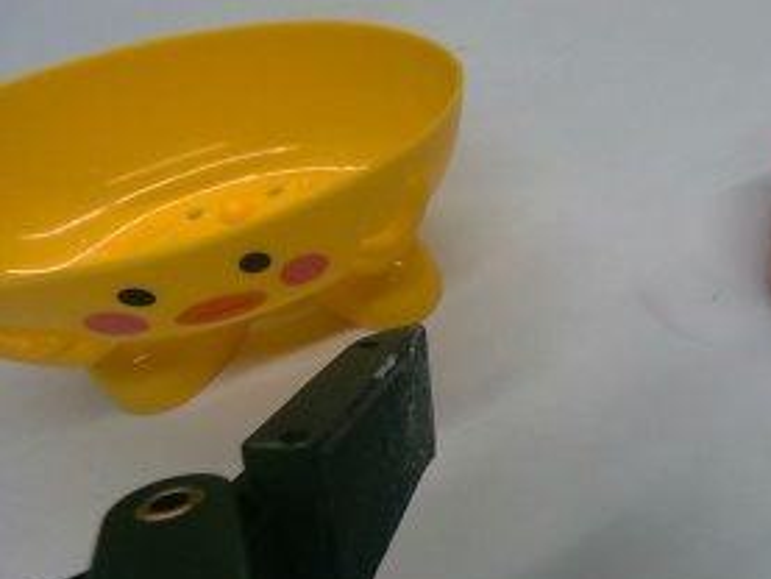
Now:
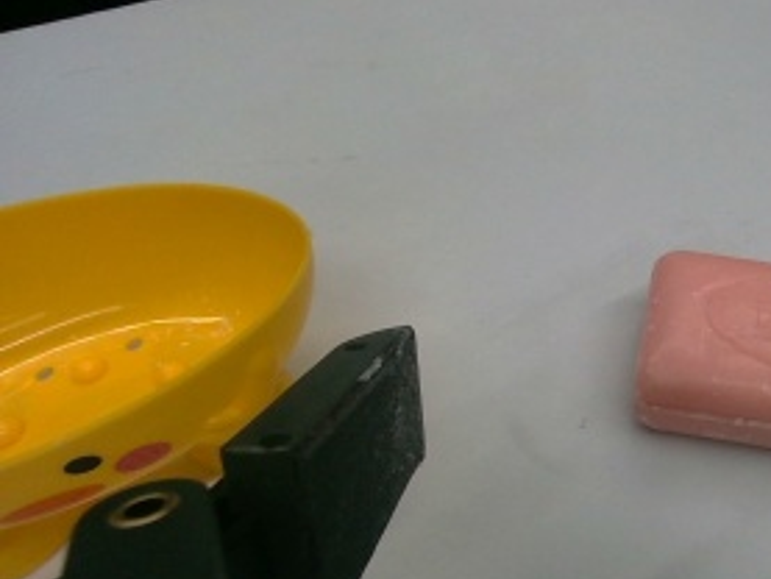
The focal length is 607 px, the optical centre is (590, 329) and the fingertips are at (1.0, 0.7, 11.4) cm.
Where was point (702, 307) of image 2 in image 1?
out of view
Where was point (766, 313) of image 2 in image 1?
out of view
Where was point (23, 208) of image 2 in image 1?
[180, 40]
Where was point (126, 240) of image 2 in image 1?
[272, 82]
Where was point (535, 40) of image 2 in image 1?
out of view
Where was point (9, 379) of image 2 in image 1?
[162, 218]
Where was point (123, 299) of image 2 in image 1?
[265, 143]
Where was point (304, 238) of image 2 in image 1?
[455, 73]
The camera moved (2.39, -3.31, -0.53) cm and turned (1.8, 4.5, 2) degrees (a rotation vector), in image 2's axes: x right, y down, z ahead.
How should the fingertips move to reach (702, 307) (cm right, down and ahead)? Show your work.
In image 1: out of view, so can't triangulate
Estimated depth ≈ 17.0 cm
Right of the camera = (x - centre x) * depth / focal length = (702 - 590) * 17.0 / 607 = 3.1 cm
Down from the camera = (y - centre y) * depth / focal length = (307 - 329) * 17.0 / 607 = -0.6 cm
Offset = (right, down, depth) - fingertips = (3.1, -0.6, 17.0) - (1.0, 0.7, 11.4) = (2.1, -1.3, 5.6) cm
Is that point where the fingertips would close? no
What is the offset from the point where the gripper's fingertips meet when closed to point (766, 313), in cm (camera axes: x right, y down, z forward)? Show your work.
In image 1: out of view, so can't triangulate
Estimated depth ≈ 16.9 cm
Right of the camera = (x - centre x) * depth / focal length = (766 - 590) * 16.9 / 607 = 4.9 cm
Down from the camera = (y - centre y) * depth / focal length = (313 - 329) * 16.9 / 607 = -0.4 cm
Offset = (right, down, depth) - fingertips = (4.9, -0.4, 16.9) - (1.0, 0.7, 11.4) = (3.9, -1.1, 5.5) cm
Is that point where the fingertips would close? no
